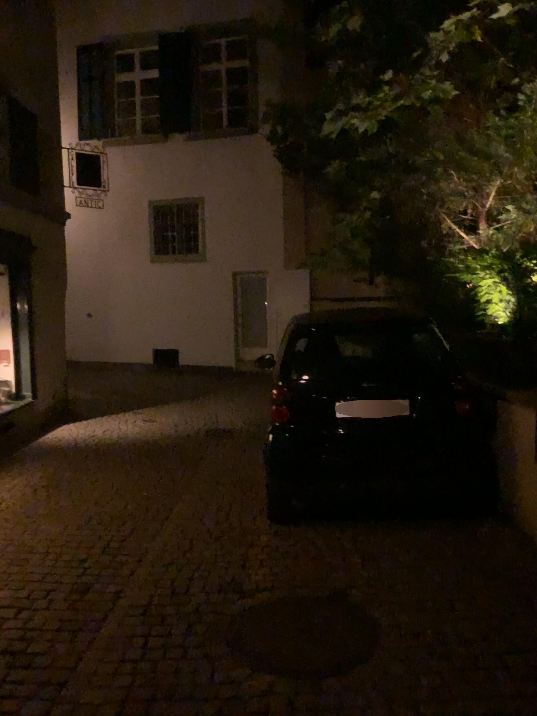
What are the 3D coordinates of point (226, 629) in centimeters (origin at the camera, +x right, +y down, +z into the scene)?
(-20, 137, 292)

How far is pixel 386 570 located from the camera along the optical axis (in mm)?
3455

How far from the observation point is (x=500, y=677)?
2.44m

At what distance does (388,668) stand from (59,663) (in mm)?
1473

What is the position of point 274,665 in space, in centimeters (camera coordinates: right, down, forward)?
(3, 138, 260)

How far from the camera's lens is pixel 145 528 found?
14.1ft

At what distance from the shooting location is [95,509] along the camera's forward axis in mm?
4703

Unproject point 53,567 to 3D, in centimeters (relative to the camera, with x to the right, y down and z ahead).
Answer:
(-132, 134, 367)

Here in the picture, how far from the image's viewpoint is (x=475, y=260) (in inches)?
178

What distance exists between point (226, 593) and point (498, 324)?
2826 mm

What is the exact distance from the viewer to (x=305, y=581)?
133 inches

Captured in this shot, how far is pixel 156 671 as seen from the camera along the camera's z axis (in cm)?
261

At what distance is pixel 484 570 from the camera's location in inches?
133

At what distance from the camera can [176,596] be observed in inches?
129

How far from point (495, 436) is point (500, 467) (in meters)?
0.25
